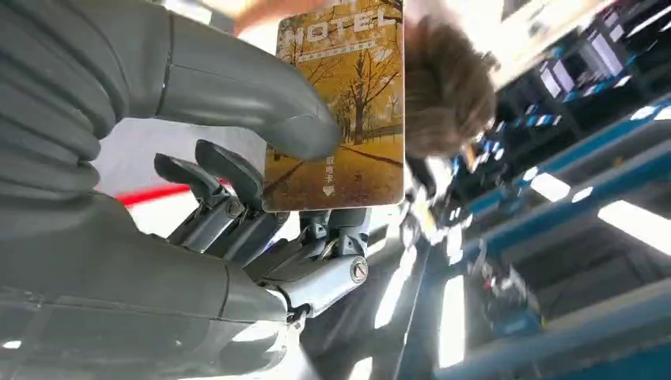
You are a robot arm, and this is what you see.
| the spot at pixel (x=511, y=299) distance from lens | 6.8 feet |
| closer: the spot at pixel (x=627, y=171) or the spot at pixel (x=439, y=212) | the spot at pixel (x=439, y=212) |
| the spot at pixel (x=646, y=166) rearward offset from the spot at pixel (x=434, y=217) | 2.7 feet |
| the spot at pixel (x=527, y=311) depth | 6.9 feet |
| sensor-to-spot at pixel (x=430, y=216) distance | 6.9 feet |
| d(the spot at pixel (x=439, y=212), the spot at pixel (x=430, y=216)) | 0.3 feet |
